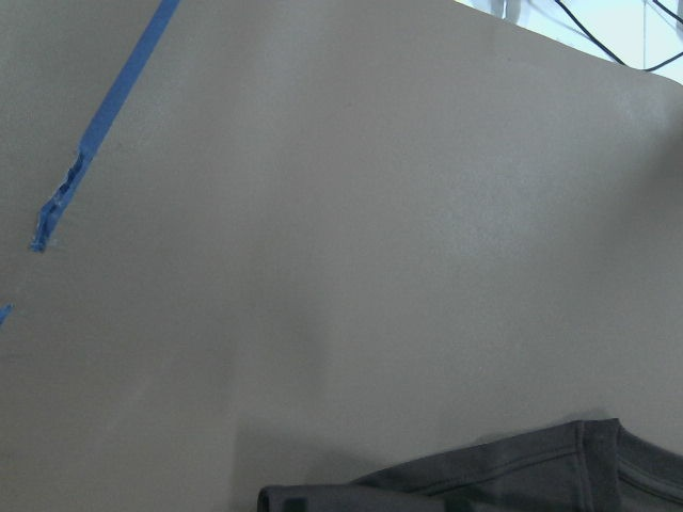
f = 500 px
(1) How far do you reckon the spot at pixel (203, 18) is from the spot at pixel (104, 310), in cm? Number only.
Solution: 18.5
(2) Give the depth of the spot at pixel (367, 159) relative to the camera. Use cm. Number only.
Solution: 28.9
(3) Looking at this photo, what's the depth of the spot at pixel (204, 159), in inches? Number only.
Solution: 10.5
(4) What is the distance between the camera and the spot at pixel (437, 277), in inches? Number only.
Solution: 10.7
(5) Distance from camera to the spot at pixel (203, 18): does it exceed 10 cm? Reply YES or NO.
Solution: YES
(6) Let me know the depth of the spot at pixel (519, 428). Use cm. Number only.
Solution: 25.2
